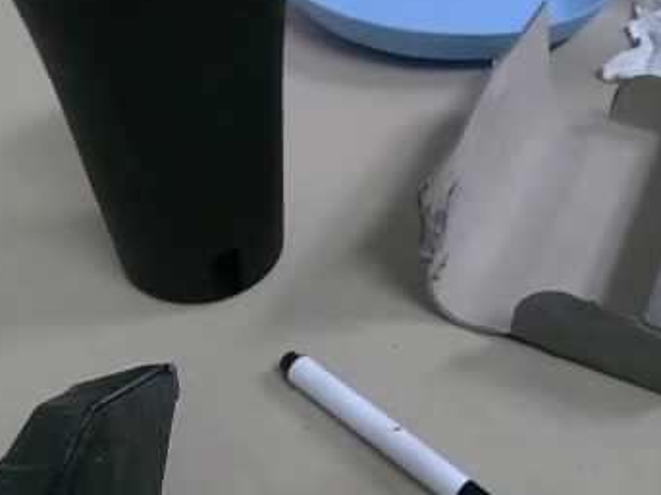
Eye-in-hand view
camera-to-spot at (45, 424) distance = 7.5 centimeters
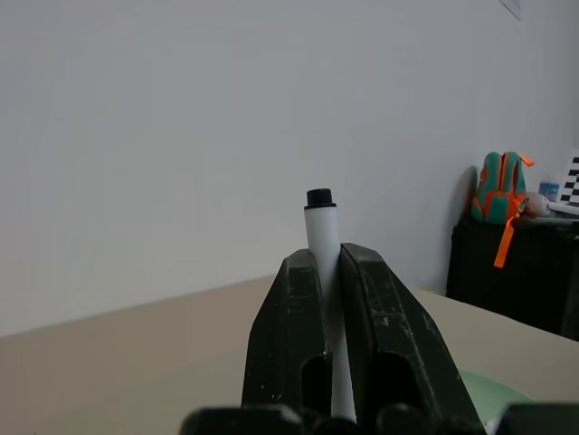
camera-to-spot at (422, 153) distance = 97.0 centimeters
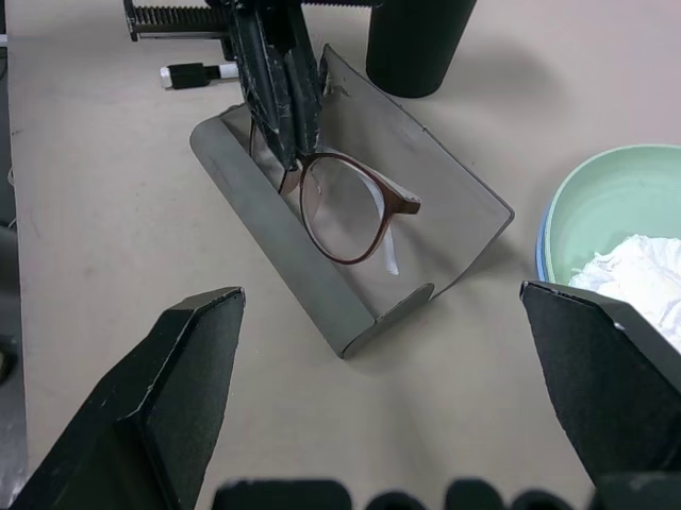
camera-to-spot at (39, 231) distance = 22.4 centimeters
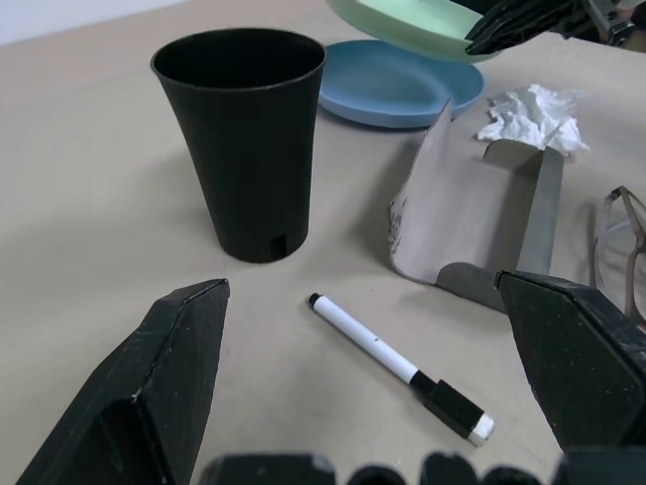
camera-to-spot at (225, 140) distance = 17.3 centimeters
